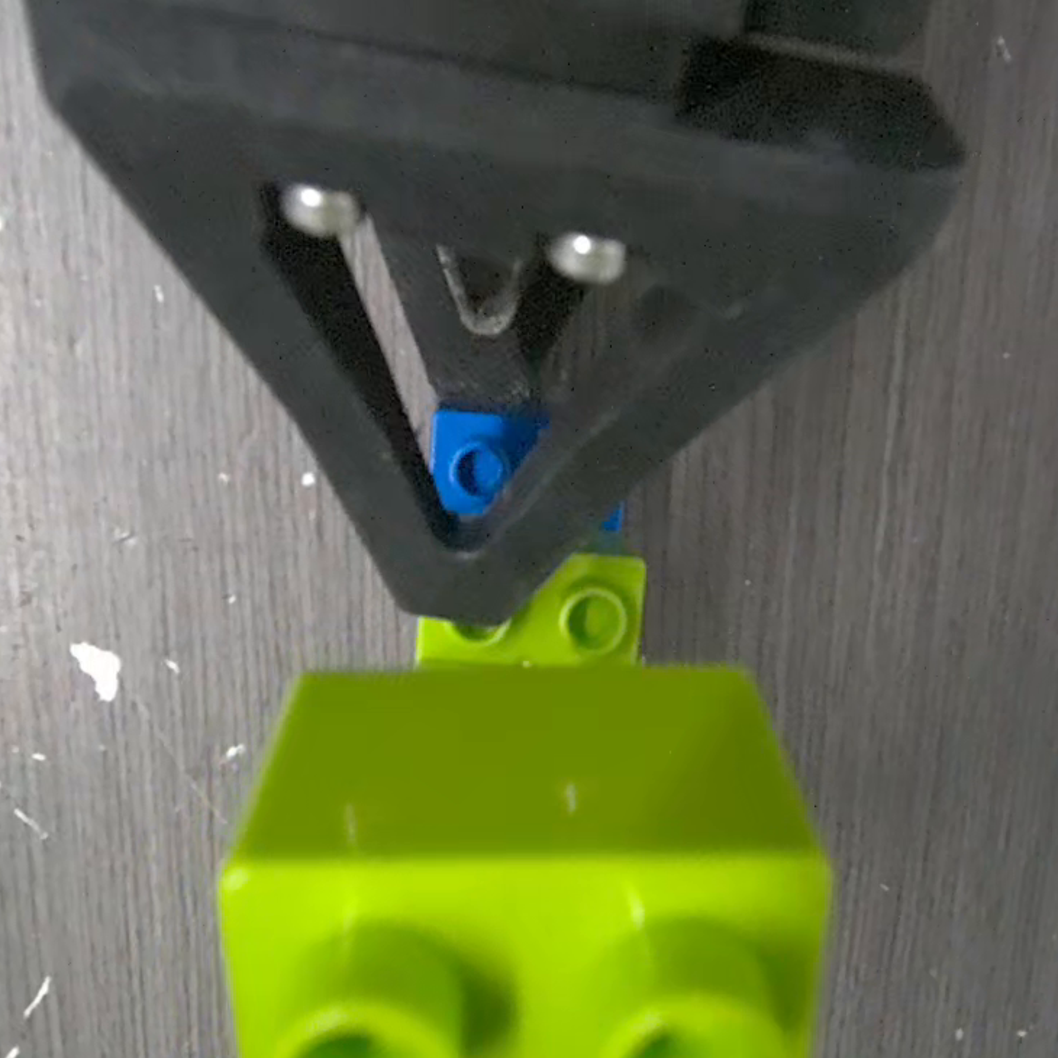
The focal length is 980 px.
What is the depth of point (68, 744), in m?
0.18
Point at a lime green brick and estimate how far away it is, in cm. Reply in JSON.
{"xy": [526, 881], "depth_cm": 5.7}
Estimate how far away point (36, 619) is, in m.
0.17
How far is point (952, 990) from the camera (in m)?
0.20
